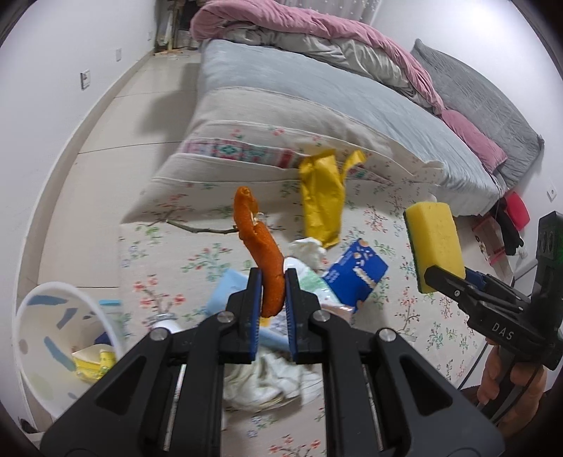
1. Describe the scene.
A floral cloth beside a bed is scattered with wrappers, packets and other small items. Black gripper fingers reach in from the bottom, and a hand-held black gripper is at the right. A white bowl sits at the lower left.
2. Is the yellow bag at (322, 204) out past 20cm from the camera? Yes or no?
yes
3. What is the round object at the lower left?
A white bowl
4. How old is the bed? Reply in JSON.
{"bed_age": null, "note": "can't tell from the photo"}
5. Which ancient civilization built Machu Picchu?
The Inca civilization built Machu Picchu.
6. If I'm looking through this camera, how far away is the floral rug at (197, 253)? Report lengths in cm. A rough figure will do.
22
